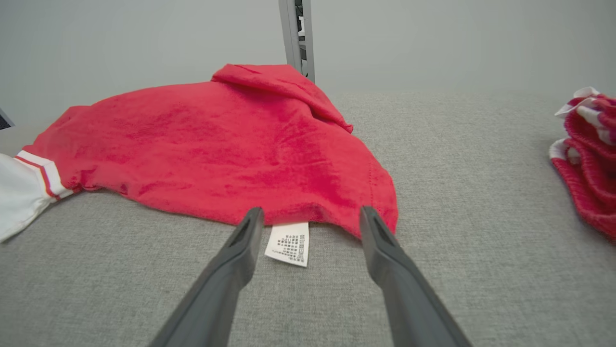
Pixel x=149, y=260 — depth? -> Approximately 14.7 cm.
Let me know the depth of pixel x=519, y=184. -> Approximately 17.4 cm.
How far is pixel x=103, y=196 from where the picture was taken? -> Approximately 19.3 cm.
